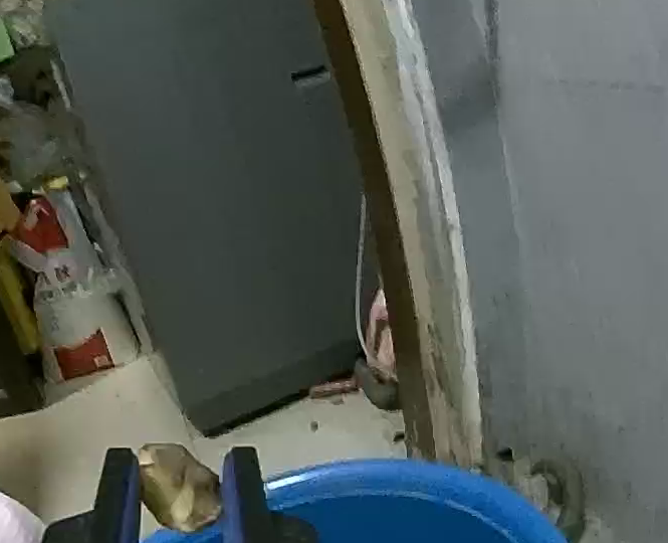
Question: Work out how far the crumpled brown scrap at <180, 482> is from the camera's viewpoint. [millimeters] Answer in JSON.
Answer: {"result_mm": 115}

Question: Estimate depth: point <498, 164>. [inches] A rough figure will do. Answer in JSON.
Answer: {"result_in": 30}

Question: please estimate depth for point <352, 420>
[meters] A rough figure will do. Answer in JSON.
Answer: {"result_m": 1.12}

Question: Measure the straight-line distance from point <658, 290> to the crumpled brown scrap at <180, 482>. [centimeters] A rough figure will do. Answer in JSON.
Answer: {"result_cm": 60}

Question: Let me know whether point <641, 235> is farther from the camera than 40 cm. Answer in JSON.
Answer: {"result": true}

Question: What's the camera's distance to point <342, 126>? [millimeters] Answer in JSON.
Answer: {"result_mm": 1098}

